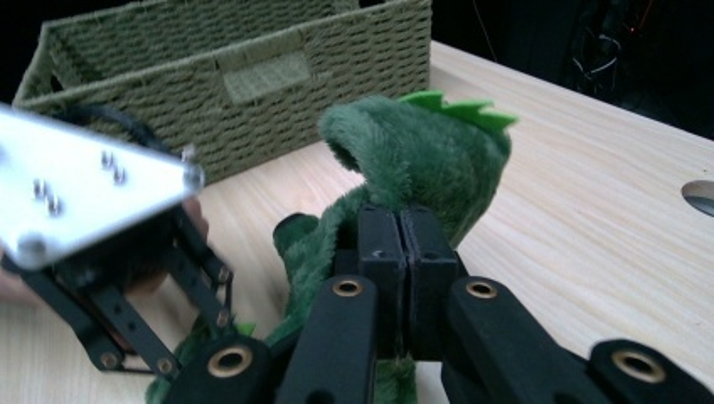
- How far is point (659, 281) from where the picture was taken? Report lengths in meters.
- 0.244 m
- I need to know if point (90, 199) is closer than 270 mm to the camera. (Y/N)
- Y
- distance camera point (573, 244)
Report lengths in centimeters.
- 27.3 cm
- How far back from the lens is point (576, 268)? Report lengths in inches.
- 10.2 in
